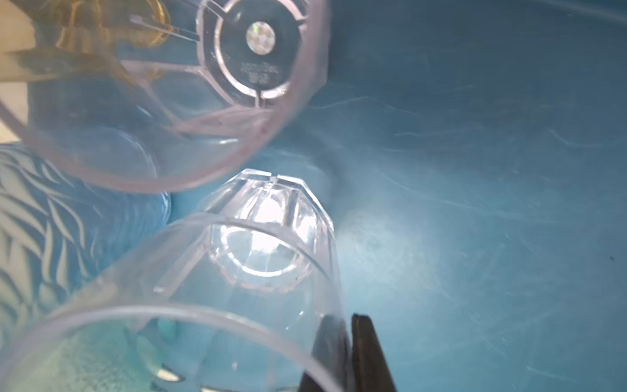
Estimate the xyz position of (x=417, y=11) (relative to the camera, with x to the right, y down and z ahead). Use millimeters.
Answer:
(49, -80, 131)

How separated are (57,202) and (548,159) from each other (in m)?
0.216

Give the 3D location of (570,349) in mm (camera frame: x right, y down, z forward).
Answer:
(152, 84, 170)

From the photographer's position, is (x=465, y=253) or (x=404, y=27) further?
(x=465, y=253)

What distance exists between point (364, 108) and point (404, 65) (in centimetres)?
2.7

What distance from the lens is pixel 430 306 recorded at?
0.177 m

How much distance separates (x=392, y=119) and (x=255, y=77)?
0.072 meters

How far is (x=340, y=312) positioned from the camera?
17.4cm

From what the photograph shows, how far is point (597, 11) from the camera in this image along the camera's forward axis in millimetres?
118

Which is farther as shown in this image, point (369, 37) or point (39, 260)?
point (369, 37)

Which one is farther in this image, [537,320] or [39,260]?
[537,320]

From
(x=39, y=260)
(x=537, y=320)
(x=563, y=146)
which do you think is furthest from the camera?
(x=537, y=320)

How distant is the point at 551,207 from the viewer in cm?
14.7

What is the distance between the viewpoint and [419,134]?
0.148m

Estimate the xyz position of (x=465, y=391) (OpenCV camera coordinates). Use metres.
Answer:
(0.097, 0.115, 0.191)

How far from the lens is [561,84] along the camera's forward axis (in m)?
0.129

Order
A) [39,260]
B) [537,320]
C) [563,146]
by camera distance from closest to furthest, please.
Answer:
[39,260], [563,146], [537,320]

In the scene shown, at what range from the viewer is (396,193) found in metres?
0.160

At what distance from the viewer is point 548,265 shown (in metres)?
0.157

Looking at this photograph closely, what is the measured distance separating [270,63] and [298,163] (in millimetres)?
50

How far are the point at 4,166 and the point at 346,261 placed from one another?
0.149m

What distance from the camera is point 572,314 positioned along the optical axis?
0.163m

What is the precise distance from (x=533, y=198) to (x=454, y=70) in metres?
0.075
